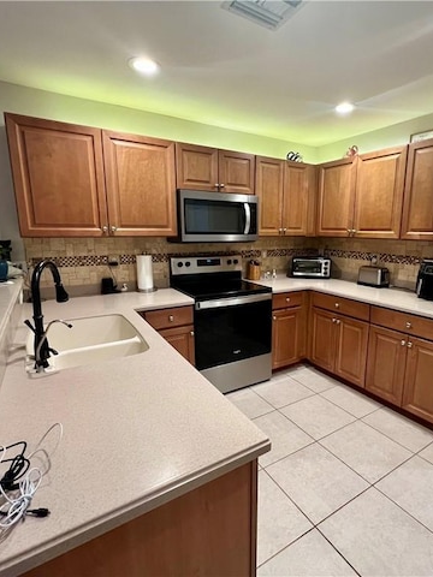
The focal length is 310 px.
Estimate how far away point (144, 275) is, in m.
2.596
